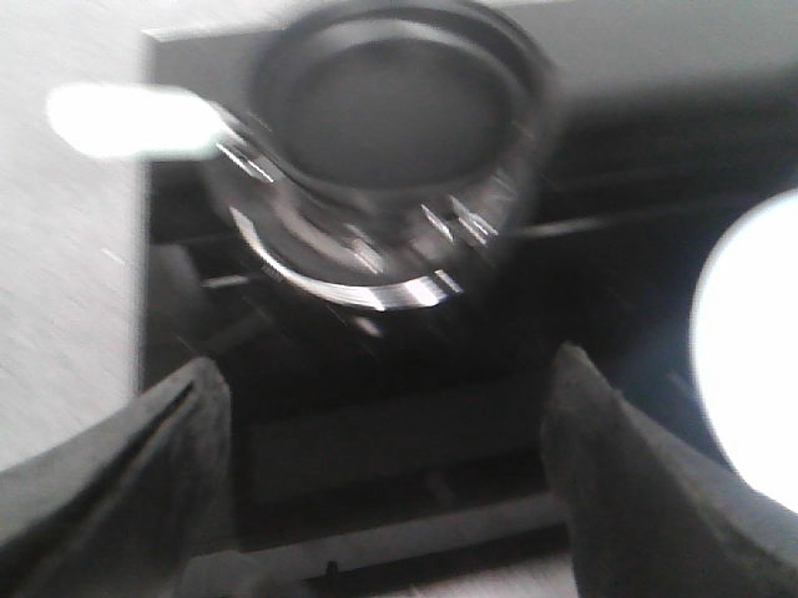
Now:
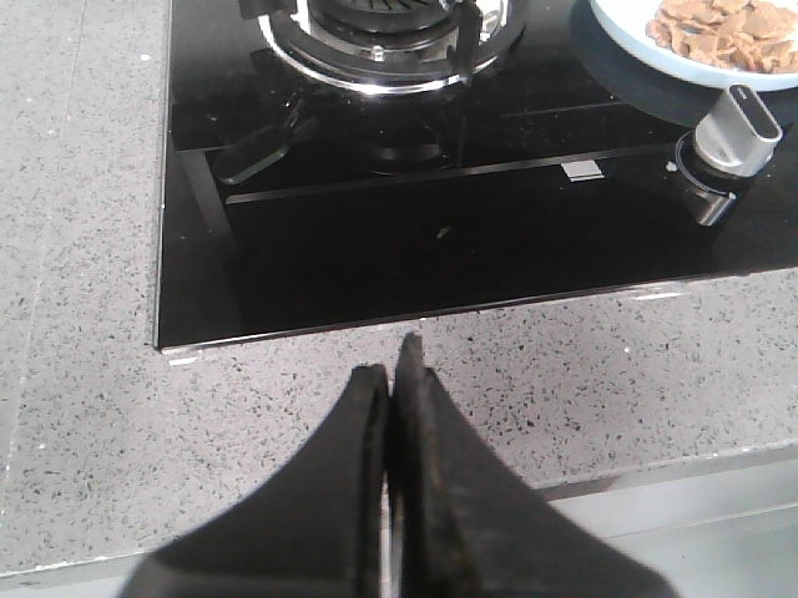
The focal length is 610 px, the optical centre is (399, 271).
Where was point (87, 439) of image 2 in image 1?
out of view
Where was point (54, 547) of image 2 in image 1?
out of view
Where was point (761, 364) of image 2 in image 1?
out of view
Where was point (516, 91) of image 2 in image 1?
[497, 275]
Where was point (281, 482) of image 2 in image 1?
on the gripper
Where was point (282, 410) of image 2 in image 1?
out of view
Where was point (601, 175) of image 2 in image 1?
hidden
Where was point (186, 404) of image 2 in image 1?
out of view
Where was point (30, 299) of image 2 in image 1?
out of view
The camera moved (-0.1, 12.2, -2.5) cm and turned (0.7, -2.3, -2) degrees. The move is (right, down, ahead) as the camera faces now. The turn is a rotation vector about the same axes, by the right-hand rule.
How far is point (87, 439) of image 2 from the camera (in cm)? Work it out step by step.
Match in image 1: out of view, so can't triangulate
Depth ≈ 26.9 cm
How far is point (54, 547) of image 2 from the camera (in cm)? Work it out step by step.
Match in image 1: out of view, so can't triangulate
Depth ≈ 24.5 cm
